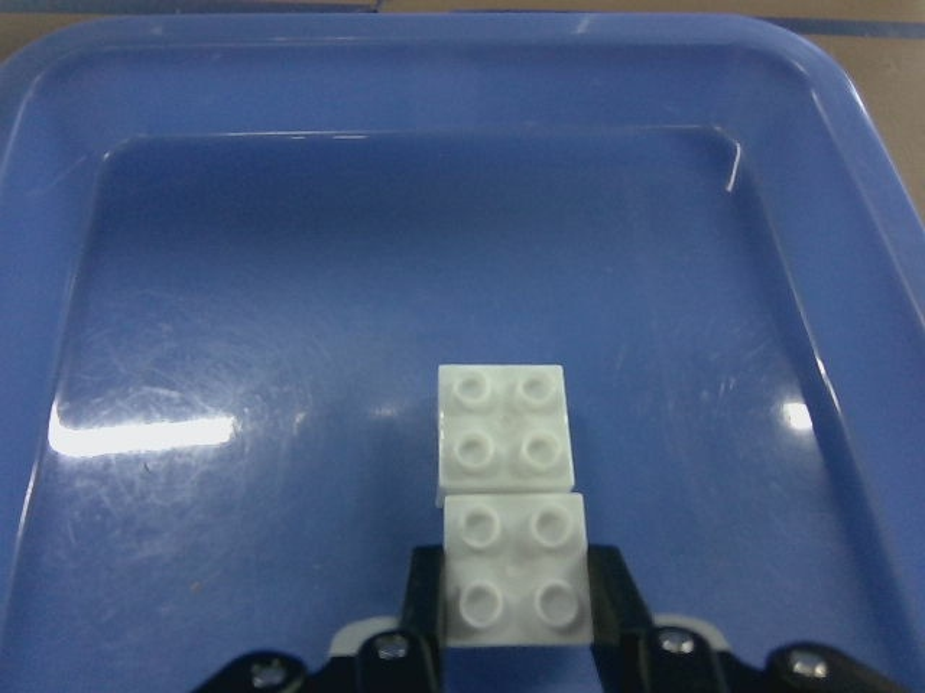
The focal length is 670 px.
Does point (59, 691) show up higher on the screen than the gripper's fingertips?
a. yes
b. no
b.
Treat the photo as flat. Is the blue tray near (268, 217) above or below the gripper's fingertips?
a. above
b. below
a.
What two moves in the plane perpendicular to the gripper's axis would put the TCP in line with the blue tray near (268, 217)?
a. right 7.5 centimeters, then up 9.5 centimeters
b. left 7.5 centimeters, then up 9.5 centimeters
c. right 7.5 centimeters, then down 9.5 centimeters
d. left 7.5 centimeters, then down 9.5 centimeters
b.
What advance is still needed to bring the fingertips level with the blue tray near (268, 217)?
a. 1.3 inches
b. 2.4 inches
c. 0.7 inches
b.
